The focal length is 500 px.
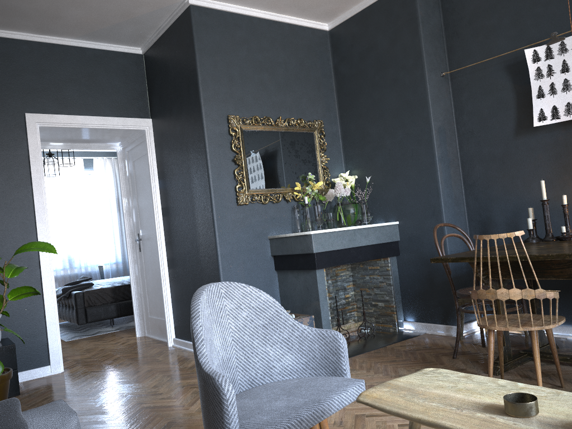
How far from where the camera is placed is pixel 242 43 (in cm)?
436

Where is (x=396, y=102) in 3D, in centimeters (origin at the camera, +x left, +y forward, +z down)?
(-97, 432, -105)

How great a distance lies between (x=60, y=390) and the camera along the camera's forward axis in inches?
146

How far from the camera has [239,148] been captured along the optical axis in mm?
4247

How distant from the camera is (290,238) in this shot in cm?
408

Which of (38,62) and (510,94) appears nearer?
(510,94)

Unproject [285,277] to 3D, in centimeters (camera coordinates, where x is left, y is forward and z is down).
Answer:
(1, 426, 47)

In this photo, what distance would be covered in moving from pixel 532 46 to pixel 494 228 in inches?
55.0

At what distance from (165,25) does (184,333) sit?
2850mm

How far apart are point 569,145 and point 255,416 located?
3.08 m

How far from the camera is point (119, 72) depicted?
486 centimetres

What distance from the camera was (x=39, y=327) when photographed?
4.26m

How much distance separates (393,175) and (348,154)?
0.62 metres

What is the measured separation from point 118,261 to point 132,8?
5877 millimetres

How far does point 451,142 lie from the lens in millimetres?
4155

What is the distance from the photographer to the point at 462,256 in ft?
9.41

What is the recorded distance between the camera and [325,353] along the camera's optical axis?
1.91m

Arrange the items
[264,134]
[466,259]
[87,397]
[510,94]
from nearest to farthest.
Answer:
[466,259] < [87,397] < [510,94] < [264,134]

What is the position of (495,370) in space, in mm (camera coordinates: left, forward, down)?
(-1237, 2929, 873)

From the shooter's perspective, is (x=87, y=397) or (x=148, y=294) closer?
(x=87, y=397)

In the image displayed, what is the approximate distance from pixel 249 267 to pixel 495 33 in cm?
270

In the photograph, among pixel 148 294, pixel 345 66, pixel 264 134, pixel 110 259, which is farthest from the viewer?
pixel 110 259

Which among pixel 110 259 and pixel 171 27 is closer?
pixel 171 27
